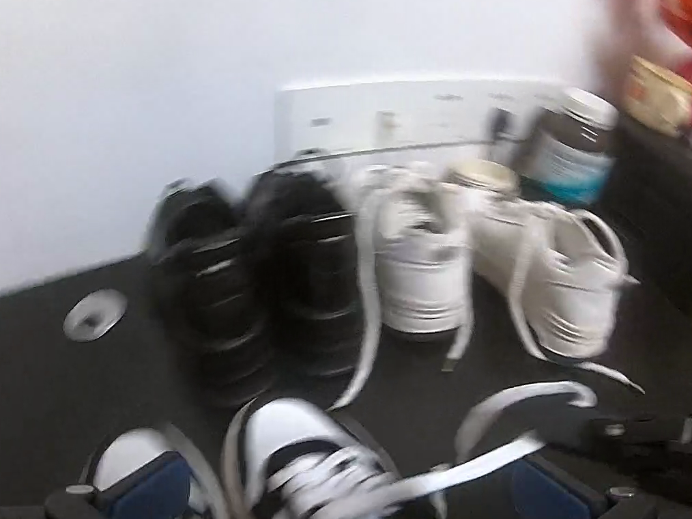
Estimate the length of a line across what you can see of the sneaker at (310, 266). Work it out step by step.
Real size ≈ 19.0 cm
Edge pixels: (285, 168), (338, 374)
Apparent size = √((338 − 285)² + (374 − 168)²) = 213 px
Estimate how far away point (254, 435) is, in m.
0.325
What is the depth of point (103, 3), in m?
0.371
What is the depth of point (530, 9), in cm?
54.8
